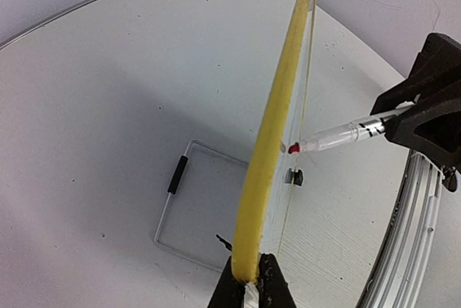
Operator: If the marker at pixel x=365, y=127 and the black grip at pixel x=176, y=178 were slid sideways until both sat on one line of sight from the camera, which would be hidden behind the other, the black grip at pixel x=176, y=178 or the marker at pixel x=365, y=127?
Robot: the black grip
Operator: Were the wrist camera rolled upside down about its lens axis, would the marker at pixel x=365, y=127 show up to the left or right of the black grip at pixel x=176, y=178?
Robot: left
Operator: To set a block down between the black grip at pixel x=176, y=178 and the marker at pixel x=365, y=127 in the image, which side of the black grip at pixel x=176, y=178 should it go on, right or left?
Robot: right
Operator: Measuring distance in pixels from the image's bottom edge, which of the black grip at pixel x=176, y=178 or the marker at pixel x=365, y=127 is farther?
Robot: the marker
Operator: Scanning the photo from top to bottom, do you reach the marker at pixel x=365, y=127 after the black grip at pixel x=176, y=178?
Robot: no
